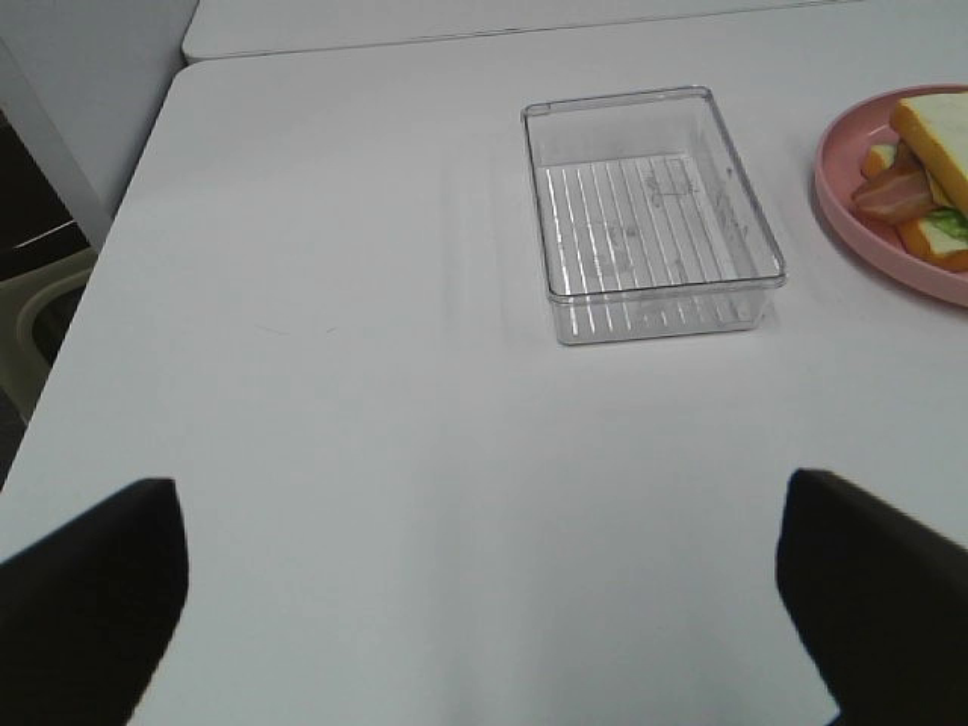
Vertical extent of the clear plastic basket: 0.046 m.
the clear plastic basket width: 0.142 m.
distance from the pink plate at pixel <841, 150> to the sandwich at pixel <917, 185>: 0.080 m.
